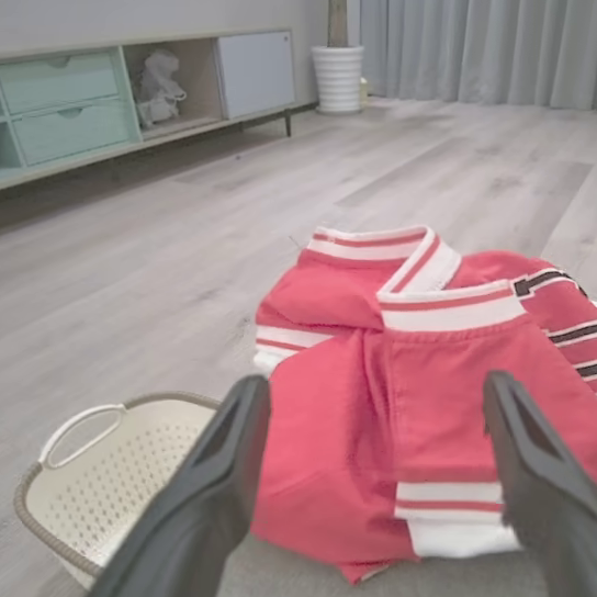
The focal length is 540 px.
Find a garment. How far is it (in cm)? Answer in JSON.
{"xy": [439, 408], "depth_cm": 22.0}
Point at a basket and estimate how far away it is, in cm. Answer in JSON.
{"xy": [109, 472], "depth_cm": 68.1}
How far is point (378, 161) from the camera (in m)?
2.301
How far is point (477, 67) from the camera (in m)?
3.596
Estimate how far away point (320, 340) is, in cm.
31.4
